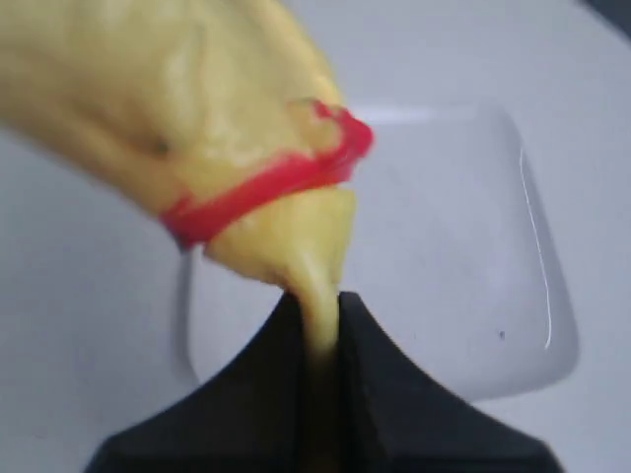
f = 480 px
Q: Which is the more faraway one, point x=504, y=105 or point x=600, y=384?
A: Point x=504, y=105.
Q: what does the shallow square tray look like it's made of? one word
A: Plastic
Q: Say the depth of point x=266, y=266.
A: About 10.0 cm.
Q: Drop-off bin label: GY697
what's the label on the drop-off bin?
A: GY697
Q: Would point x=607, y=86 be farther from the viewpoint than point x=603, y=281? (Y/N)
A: Y.
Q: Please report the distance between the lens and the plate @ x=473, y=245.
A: About 33.2 cm.
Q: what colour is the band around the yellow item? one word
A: Red
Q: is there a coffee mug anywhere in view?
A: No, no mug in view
